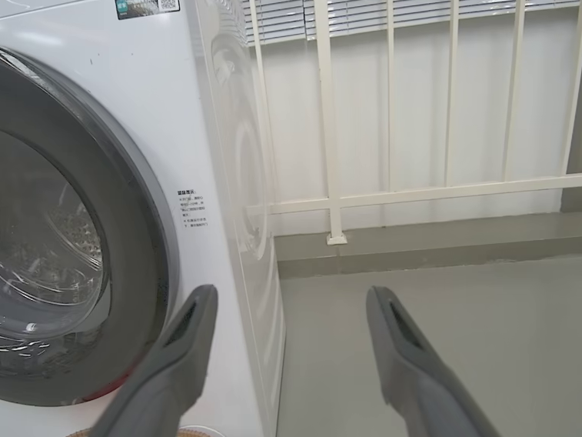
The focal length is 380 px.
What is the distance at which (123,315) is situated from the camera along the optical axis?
1.555ft

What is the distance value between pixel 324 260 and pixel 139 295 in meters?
0.967

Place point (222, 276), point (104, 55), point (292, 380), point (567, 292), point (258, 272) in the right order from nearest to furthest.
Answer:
point (104, 55), point (222, 276), point (258, 272), point (292, 380), point (567, 292)

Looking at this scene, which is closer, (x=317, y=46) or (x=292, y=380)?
(x=292, y=380)

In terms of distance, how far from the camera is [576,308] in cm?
102.0

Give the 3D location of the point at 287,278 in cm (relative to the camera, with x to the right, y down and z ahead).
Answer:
(-1.7, 22.6, 139.3)

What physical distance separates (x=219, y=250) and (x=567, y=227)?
142.4 centimetres

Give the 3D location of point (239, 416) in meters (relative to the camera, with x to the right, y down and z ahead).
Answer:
(-0.083, 0.315, 0.564)

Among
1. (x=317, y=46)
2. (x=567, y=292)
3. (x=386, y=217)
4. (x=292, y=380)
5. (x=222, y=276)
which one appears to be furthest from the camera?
(x=386, y=217)

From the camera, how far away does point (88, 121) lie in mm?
399

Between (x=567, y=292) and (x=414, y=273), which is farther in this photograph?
(x=414, y=273)

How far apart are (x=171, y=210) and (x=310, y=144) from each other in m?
1.075

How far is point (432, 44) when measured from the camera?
1390 mm

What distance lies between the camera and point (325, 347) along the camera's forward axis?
3.179 feet

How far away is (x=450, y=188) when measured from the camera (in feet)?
4.634

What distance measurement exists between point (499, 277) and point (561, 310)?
233mm

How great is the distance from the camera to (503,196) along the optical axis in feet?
5.135

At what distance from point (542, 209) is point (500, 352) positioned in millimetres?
938

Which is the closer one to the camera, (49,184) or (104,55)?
(104,55)

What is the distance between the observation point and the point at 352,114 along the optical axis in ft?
4.822

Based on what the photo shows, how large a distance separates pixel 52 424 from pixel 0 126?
0.487 metres

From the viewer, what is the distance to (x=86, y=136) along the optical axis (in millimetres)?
402

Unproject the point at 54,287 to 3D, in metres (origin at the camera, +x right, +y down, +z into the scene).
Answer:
(-0.369, 0.106, 0.565)
